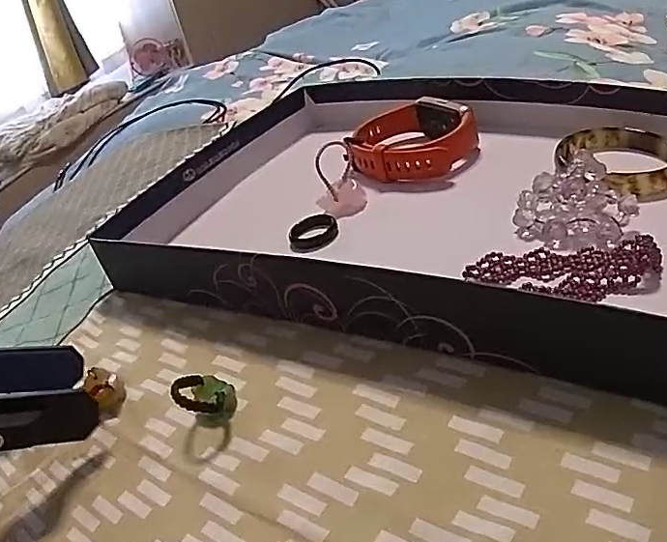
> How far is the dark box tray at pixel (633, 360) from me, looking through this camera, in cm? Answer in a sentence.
From the viewpoint of this photo, the dark box tray at pixel (633, 360) is 14.2 cm away.
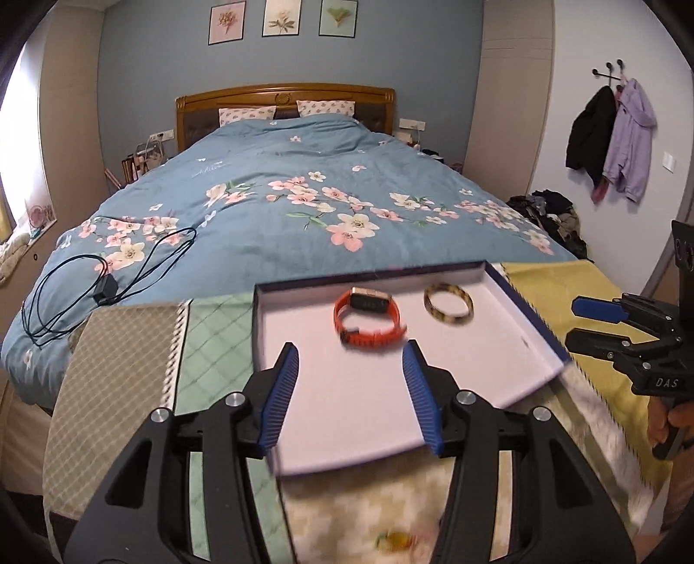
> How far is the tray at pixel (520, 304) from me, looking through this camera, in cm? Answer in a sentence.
From the viewpoint of this photo, the tray at pixel (520, 304) is 28.0 cm away.
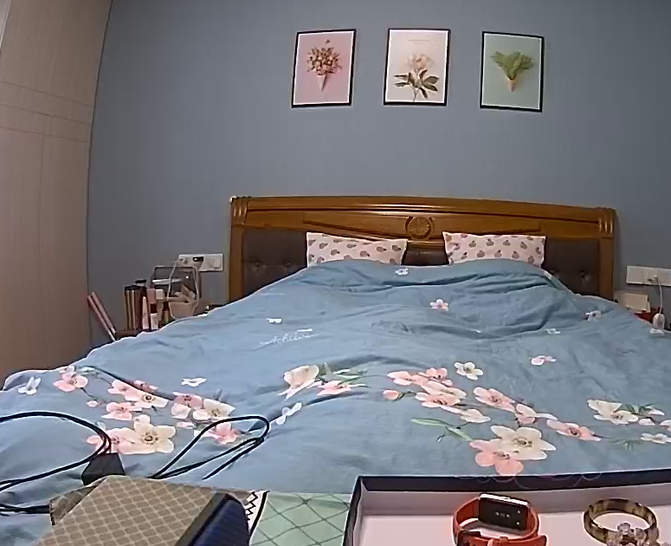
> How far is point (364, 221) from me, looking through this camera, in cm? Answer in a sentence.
From the viewpoint of this photo, point (364, 221) is 241.8 cm away.
